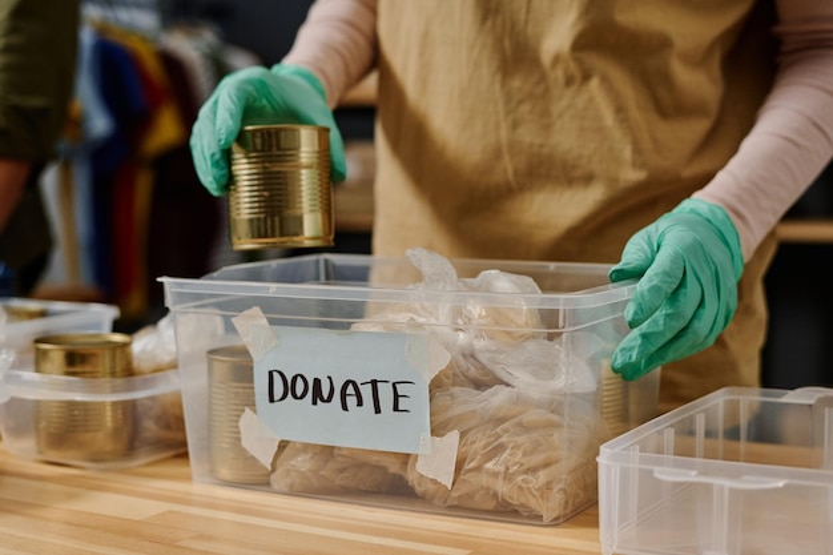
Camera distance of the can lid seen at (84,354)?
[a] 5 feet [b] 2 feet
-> a
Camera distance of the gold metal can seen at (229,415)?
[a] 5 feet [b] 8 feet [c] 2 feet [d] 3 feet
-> a
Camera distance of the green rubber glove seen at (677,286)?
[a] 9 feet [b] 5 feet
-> b
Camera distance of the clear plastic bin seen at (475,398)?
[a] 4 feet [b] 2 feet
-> a
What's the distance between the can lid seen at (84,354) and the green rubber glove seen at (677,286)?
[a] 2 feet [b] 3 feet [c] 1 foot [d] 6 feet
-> a
